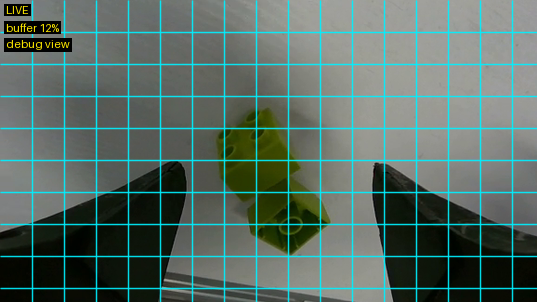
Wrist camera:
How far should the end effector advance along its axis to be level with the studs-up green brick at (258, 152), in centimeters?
1.0
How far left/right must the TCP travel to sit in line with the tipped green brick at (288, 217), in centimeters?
0.4 right
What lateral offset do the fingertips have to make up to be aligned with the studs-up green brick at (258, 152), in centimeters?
0.8 left
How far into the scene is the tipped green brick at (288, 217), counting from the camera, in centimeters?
19.5
